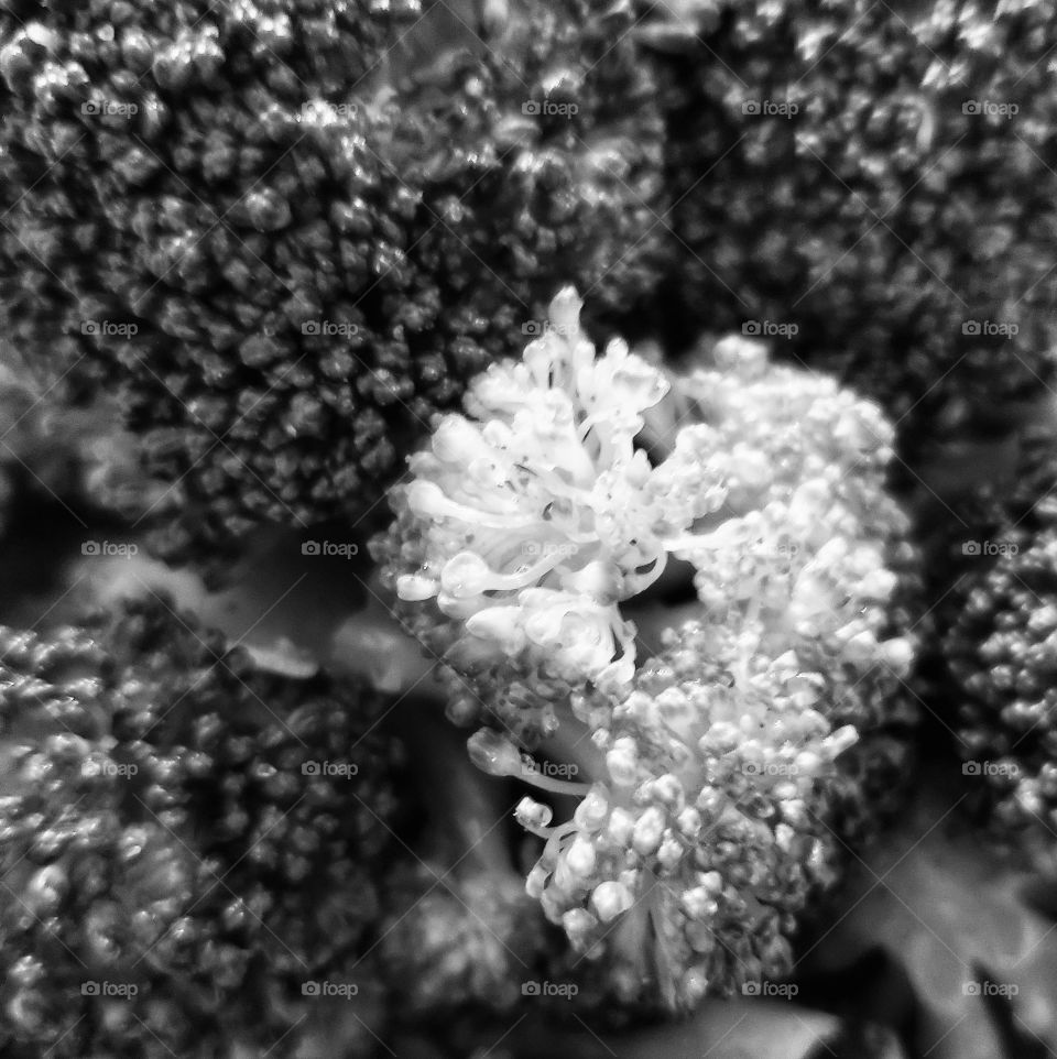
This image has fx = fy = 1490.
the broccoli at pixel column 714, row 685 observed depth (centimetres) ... 9.1
